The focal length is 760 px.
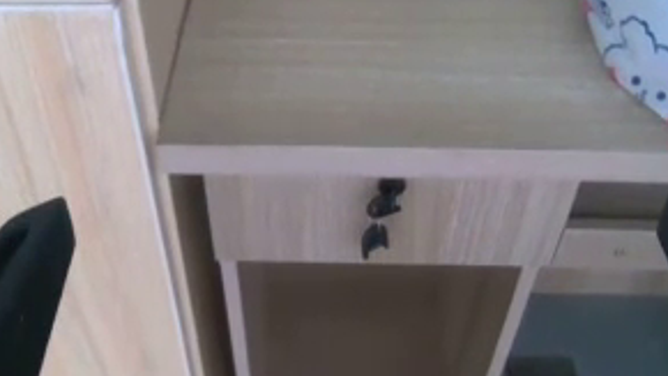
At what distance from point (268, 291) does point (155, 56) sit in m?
0.601

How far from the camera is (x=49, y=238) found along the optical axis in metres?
0.120

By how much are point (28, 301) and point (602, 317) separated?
1178 millimetres

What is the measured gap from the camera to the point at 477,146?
1.714 ft

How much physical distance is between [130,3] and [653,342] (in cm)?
98.1

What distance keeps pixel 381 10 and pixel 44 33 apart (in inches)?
11.13

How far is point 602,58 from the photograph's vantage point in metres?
0.596

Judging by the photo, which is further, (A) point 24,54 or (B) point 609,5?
(B) point 609,5

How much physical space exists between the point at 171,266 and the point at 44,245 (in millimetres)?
505

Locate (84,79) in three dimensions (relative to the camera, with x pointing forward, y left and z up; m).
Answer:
(0.470, 0.156, 0.066)

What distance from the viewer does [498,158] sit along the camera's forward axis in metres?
0.524

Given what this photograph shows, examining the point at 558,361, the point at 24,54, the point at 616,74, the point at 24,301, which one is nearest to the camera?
the point at 24,301

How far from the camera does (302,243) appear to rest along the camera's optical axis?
0.597m

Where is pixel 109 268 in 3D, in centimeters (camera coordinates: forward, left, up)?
(59.1, 17.9, -6.5)

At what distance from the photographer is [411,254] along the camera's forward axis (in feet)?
1.995

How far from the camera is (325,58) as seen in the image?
0.584m

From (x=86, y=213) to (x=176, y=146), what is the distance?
9.7cm

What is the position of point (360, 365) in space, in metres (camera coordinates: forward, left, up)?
(0.995, -0.034, -0.237)

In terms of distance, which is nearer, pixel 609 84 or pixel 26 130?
pixel 26 130

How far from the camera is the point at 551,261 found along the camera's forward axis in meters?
0.623

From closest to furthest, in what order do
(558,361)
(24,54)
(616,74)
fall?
(24,54) → (616,74) → (558,361)

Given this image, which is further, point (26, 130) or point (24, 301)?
point (26, 130)

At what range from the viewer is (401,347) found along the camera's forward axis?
1016 mm
